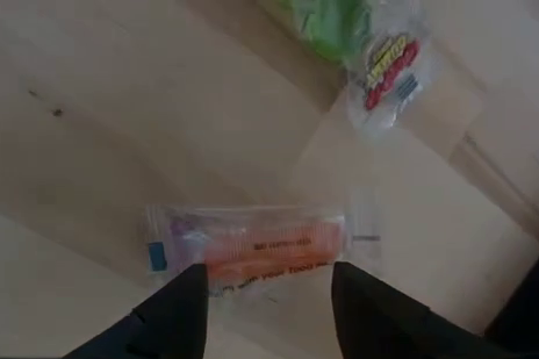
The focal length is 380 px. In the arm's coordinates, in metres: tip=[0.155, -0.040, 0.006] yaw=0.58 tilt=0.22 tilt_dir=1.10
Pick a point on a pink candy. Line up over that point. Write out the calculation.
Pink candy: at (251, 251)
Where the gripper would land: (247, 253)
Offset right in the picture ≈ 0.001 m
Offset up in the picture ≈ 0.000 m
Picture right, in the arm's axes = (cos(yaw), sin(yaw)) = (cos(0.58), sin(0.58)) = (0.836, 0.548)
Picture up, in the arm's axes = (-sin(yaw), cos(yaw)) = (-0.548, 0.836)
Move = offset right × picture right + offset up × picture up = 0.001 × (0.836, 0.548) + 0.000 × (-0.548, 0.836) = (0.001, 0.001) m
Goal = tip + move = (0.155, -0.040) + (0.001, 0.001) = (0.156, -0.039) m
Distance to move = √(0.001² + 0.001²) = 0.001 m
Lined up already (within 0.02 m)? 0.001 < 0.02, so yes
